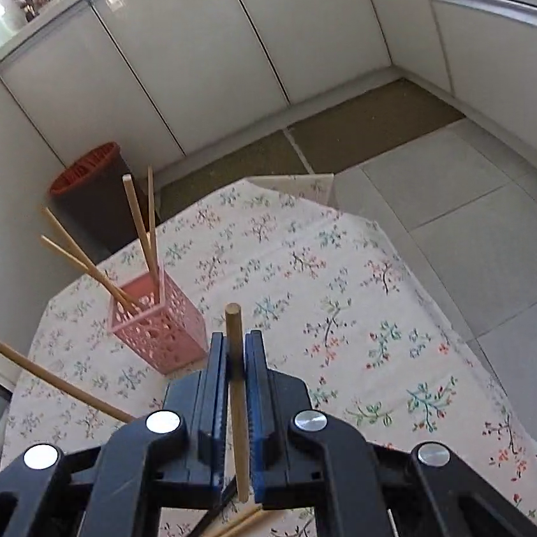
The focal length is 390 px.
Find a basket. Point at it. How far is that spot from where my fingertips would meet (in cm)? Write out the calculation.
Where the fingertips would meet: pixel (240, 358), depth ≈ 12.9 cm
Basket: pixel (167, 333), depth ≈ 42.3 cm
Ahead = object depth - fingertip depth = 42.3 - 12.9 = 29.4 cm
Right of the fingertips ≈ -7.8 cm
Down from the fingertips ≈ 5.6 cm
Straight-line distance = √(ahead² + right² + down²) = √(29.4² + (-7.8)² + 5.6²) = 30.9 cm
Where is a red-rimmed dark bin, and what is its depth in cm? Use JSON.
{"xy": [89, 194], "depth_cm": 108.1}
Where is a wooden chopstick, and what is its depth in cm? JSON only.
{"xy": [252, 514], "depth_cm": 29.6}
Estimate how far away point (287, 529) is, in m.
0.273
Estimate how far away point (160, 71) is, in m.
1.149
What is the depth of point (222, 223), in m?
0.623
